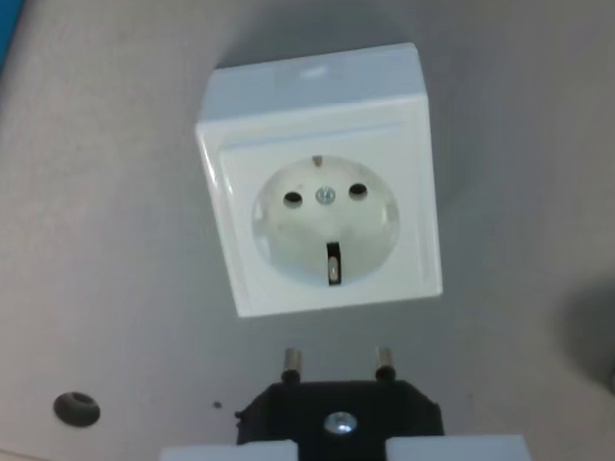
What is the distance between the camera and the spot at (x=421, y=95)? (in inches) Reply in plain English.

The camera is separated from the spot at (x=421, y=95) by 7.8 in.

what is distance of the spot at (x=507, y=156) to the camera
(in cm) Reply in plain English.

The spot at (x=507, y=156) sits 25.3 cm from the camera.

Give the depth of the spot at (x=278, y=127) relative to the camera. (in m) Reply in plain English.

In camera coordinates, the spot at (x=278, y=127) has a depth of 0.197 m.

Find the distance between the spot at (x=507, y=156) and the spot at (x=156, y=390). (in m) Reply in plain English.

Measured point to point, the spot at (x=507, y=156) and the spot at (x=156, y=390) are 0.159 m apart.

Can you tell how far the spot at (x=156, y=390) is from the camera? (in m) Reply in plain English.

The camera sees the spot at (x=156, y=390) at a depth of 0.301 m.

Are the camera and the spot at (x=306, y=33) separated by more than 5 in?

yes

